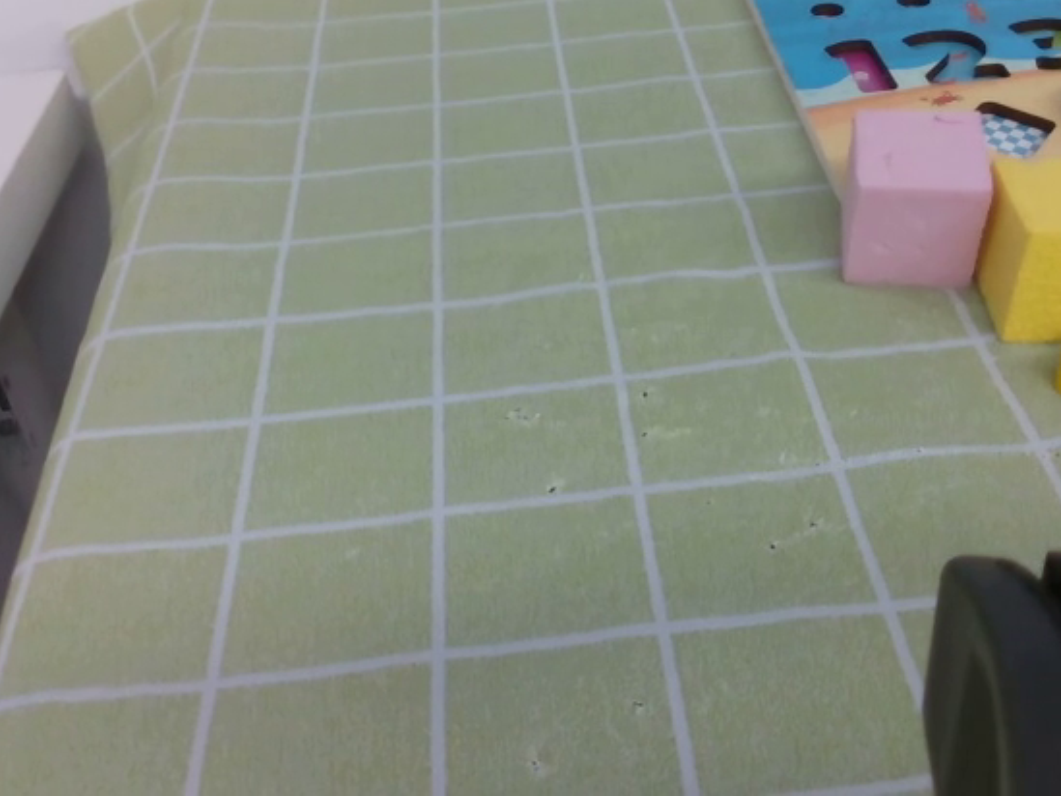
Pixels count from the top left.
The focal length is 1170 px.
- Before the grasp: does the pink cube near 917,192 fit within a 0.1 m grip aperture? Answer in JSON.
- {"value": true}
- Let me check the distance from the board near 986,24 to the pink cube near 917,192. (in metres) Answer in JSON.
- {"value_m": 0.182}
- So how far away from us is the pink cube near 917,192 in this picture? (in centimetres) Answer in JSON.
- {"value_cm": 34.3}
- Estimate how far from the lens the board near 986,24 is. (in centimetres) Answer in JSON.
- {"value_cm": 48.7}
